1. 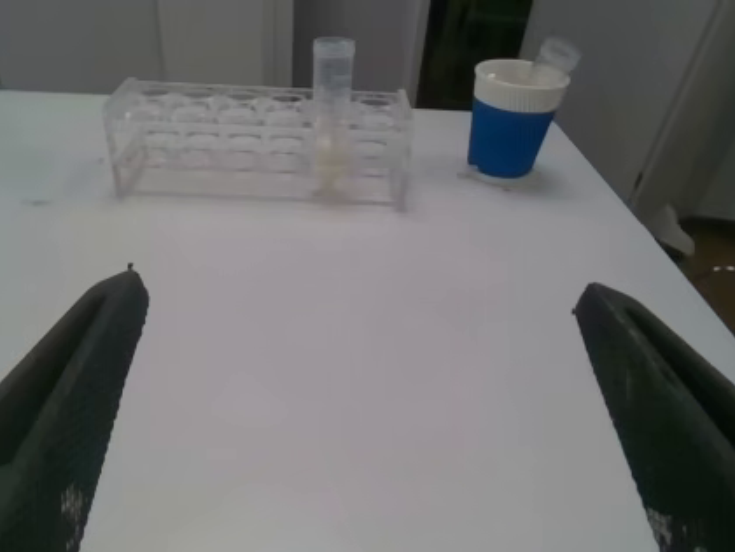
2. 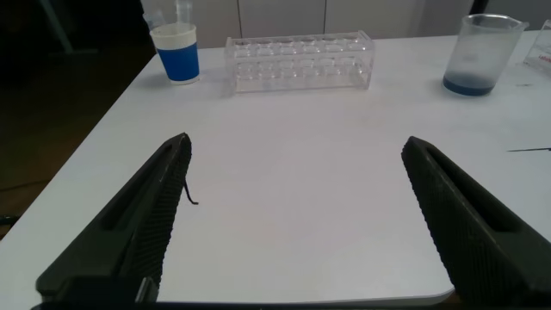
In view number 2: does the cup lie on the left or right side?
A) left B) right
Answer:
A) left
